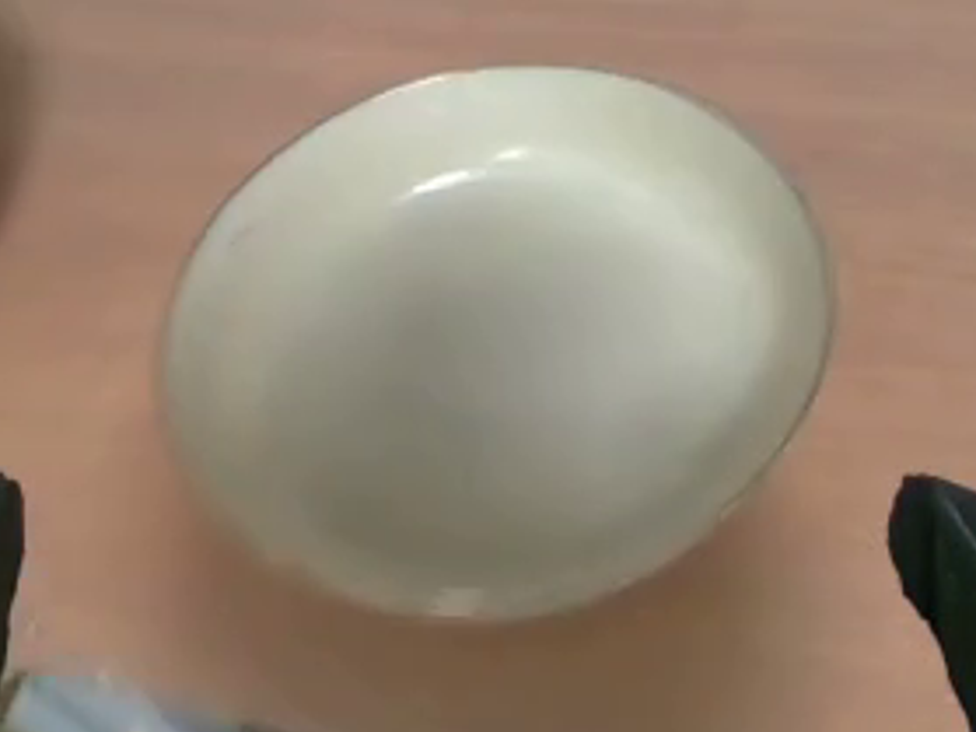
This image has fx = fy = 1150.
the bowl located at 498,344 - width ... 5.8 inches
